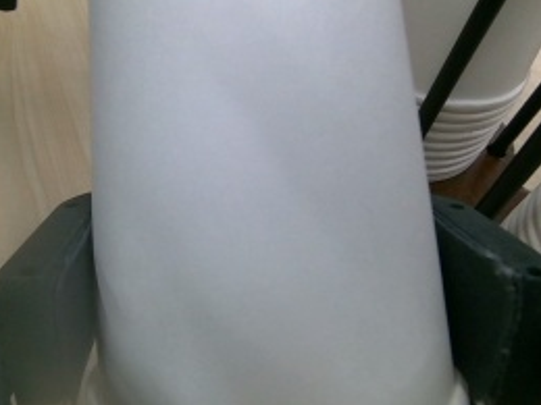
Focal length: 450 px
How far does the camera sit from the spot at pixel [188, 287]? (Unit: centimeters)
6.1cm
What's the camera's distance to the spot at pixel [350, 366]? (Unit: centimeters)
6.5cm
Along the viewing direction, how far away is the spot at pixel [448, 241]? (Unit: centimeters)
8.0cm
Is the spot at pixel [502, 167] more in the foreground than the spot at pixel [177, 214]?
No
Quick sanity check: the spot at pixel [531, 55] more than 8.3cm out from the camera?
Yes
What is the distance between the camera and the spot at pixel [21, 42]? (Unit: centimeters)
24.7cm
